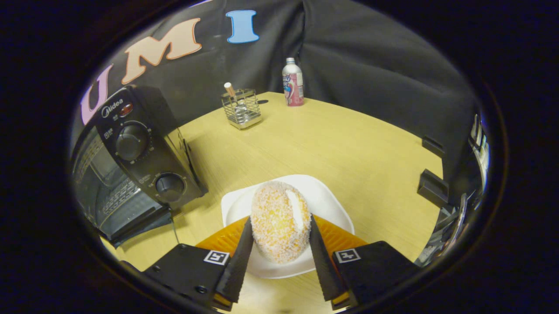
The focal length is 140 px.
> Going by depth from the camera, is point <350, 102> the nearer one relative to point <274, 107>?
nope
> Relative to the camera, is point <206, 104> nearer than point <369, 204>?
nope
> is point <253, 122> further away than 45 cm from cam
nope
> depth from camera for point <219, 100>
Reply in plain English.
Point <219, 100> sits about 54.9 cm away.
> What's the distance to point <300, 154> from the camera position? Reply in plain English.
24.4 cm.
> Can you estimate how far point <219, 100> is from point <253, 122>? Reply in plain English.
They're about 37.0 cm apart.
